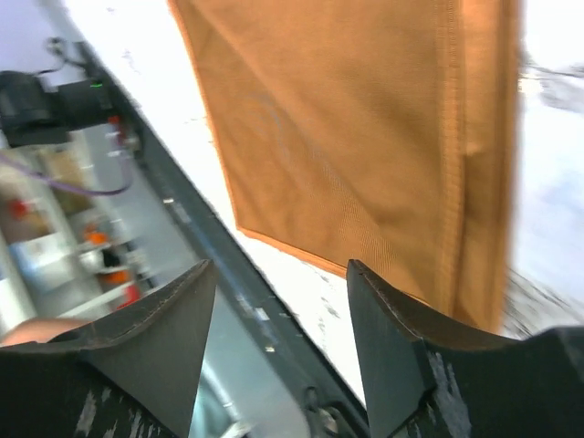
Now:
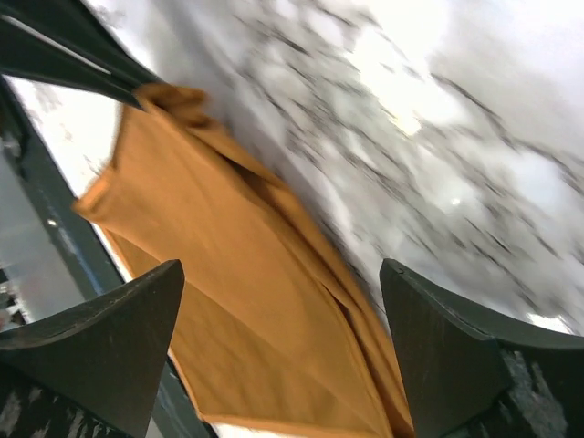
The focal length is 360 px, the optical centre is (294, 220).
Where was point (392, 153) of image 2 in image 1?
out of view
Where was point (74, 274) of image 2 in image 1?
[192, 246]
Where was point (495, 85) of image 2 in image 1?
out of view
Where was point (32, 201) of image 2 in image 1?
[154, 190]
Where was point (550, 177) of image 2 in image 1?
out of view
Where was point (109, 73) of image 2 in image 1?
out of view
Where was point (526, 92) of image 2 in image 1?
out of view
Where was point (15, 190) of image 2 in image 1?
[143, 189]
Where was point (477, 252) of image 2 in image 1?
out of view
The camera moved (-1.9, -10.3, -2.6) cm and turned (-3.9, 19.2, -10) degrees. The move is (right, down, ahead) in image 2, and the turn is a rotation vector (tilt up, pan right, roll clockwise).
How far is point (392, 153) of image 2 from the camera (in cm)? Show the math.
In image 1: out of view, so can't triangulate
Depth by eye ≈ 14.3 cm
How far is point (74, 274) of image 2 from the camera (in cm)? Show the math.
In image 1: (192, 246)
Lens distortion: small
Without the rotation = (192, 246) rotated by (3.9, -19.2, 10) degrees = (41, 191)
Parallax in y = 191 − 274 = -83 px
Pixels from centre = 191 − 220 = -29 px
Depth = (focal length × move down − pixels from centre × move ahead) ÷ parallax = (360 × (-10.3) − (-29) × (-2.6)) ÷ (-83) = (-3708 − 75.4) ÷ (-83) = -3783.4 ÷ (-83) = 45.6 cm
